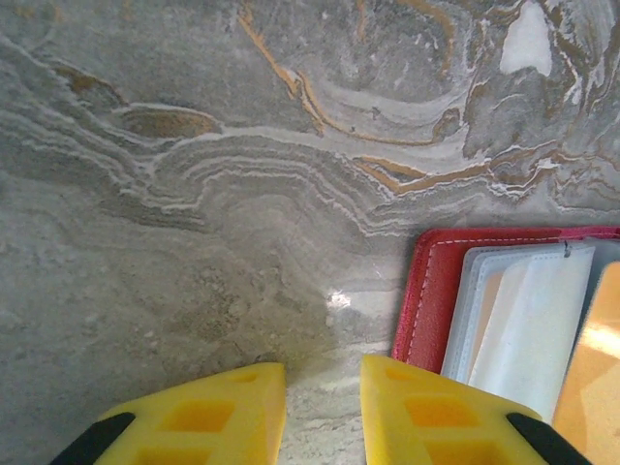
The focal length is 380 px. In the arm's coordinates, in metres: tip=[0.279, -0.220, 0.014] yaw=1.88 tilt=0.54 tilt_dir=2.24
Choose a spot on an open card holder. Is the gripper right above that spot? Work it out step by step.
Open card holder: pixel (427, 310)
Where the gripper would land: (314, 369)
Error right in the image ~ 0.031 m
Error up in the image ~ 0.012 m
Image right, in the arm's axes = (cos(yaw), sin(yaw)) = (cos(1.88), sin(1.88)) = (-0.304, 0.953)
Image up, in the arm's axes = (-sin(yaw), cos(yaw)) = (-0.953, -0.304)
Move = error right * image right + error up * image up = 0.031 * (-0.304, 0.953) + 0.012 * (-0.953, -0.304) = (-0.021, 0.026) m
Target = tip + move = (0.279, -0.220) + (-0.021, 0.026) = (0.258, -0.194) m
Distance to move = sqrt((-0.021)**2 + 0.026**2) = 0.033 m
Lined up (within 0.02 m)? 0.033 >= 0.02, so no
